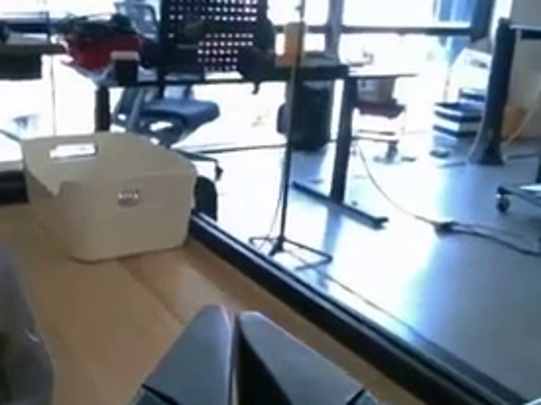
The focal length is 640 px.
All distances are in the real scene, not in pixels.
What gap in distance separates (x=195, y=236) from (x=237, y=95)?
345.4 cm

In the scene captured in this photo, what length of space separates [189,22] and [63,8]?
138.9 centimetres

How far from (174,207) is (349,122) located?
3.030 meters

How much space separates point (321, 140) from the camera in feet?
13.951

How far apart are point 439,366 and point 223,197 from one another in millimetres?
3243

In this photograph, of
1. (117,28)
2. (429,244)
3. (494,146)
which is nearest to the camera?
(117,28)

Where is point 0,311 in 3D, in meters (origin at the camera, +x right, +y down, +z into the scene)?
(-0.175, 0.071, 0.393)

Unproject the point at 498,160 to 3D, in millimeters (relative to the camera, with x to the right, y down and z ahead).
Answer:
(1555, -286, 4679)

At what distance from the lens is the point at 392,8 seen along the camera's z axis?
193.80 inches

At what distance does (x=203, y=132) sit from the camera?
13.127 feet

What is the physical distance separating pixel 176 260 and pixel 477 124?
16.088 ft

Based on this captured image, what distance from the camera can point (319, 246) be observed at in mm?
3076

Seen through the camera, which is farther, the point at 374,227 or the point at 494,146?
the point at 494,146

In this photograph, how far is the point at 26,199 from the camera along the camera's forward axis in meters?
0.740

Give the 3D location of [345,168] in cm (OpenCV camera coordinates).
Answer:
(40.2, -18.8, 367.3)

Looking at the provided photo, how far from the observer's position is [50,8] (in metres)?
3.390

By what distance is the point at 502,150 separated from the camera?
4866mm

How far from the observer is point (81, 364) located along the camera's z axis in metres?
0.424

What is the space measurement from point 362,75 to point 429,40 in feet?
7.089

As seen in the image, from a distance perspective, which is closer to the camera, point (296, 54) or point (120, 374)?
point (120, 374)

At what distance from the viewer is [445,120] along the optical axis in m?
5.314

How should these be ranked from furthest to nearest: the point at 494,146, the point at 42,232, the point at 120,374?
the point at 494,146
the point at 42,232
the point at 120,374
